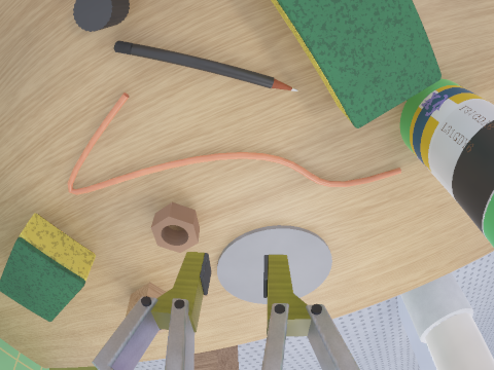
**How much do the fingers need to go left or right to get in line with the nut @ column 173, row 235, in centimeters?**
left: 5.9 cm

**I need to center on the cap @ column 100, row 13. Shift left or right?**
left

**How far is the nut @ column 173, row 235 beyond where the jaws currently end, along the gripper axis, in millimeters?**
approximately 67 mm

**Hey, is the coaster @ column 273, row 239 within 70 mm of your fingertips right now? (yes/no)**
no

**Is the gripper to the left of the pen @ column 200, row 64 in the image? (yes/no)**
no

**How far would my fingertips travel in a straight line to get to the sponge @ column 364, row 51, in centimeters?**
approximately 12.4 cm

